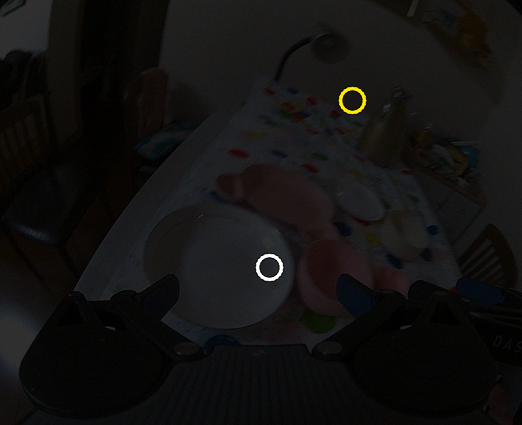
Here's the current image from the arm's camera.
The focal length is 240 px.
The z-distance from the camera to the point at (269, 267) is 34.9 cm.
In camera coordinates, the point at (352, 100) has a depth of 103.2 cm.
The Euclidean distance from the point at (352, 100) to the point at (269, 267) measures 103.4 cm.
